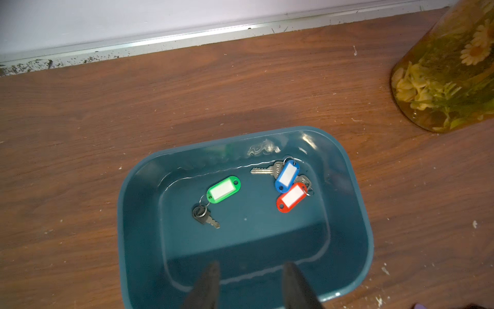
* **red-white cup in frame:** NO
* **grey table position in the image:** grey table not found
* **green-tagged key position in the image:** <224, 189>
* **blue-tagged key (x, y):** <287, 176>
